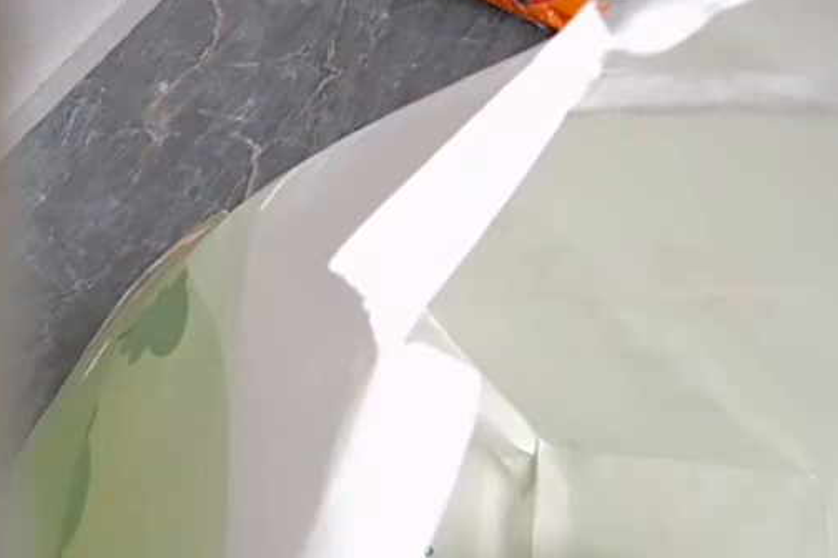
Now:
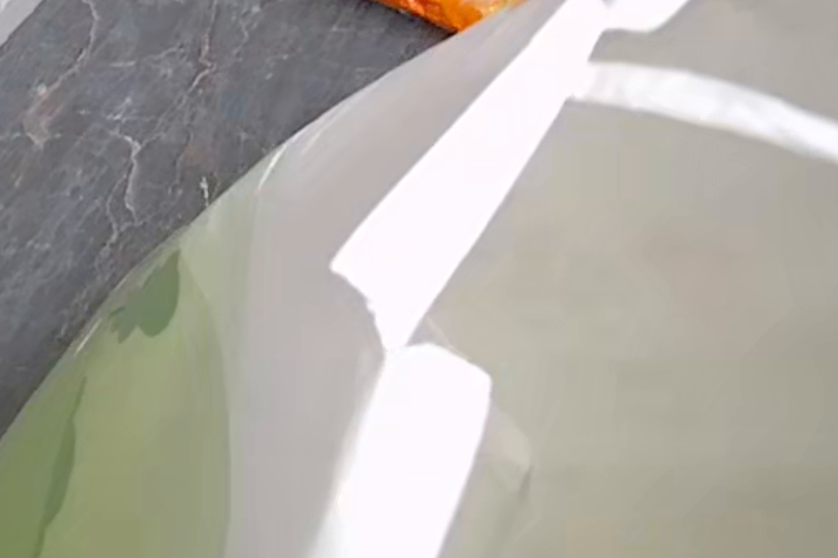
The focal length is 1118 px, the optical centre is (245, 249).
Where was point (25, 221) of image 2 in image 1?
[142, 218]
